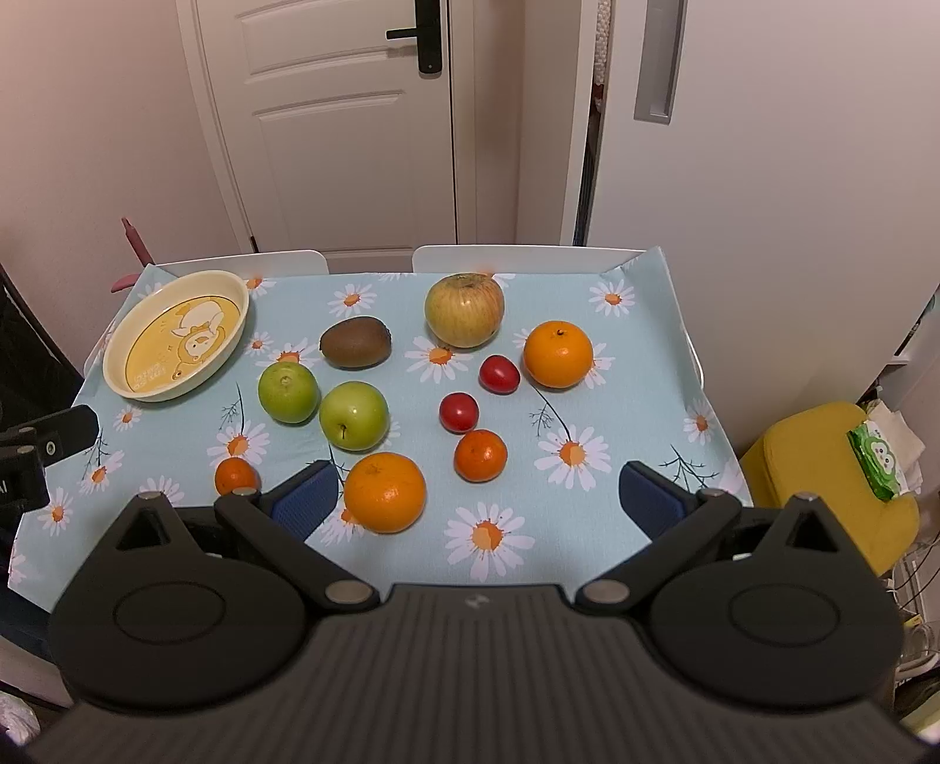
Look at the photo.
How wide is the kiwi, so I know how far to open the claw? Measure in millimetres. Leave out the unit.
66
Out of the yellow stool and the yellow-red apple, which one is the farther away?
yellow stool
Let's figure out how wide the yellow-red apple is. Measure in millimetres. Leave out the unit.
71
